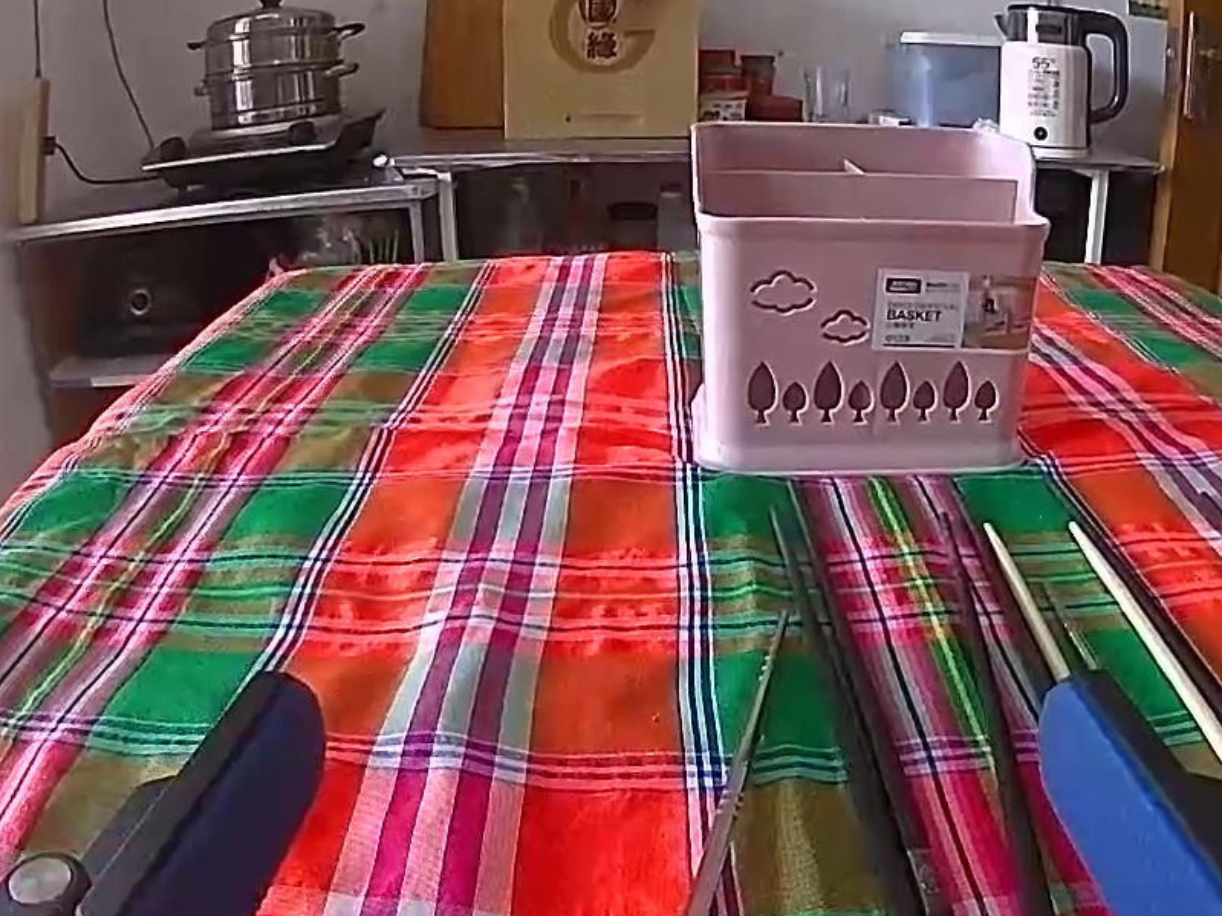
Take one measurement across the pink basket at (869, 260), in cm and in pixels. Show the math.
Physical size ≈ 14.0 cm
Edge pixels: (702, 299), (1033, 299)
Size in the image = 1033 - 702 = 331 px
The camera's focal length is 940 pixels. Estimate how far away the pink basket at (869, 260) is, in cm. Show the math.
Depth = focal length × physical size / size in the image = 940 × 14.0 / 331 = 39.8 cm
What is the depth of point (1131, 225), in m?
1.430
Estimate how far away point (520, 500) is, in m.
0.371
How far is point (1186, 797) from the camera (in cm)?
7.5
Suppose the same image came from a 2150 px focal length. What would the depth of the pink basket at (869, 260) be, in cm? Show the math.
Depth = focal length × physical size / size in the image = 2150 × 14.0 / 331 = 90.9 cm
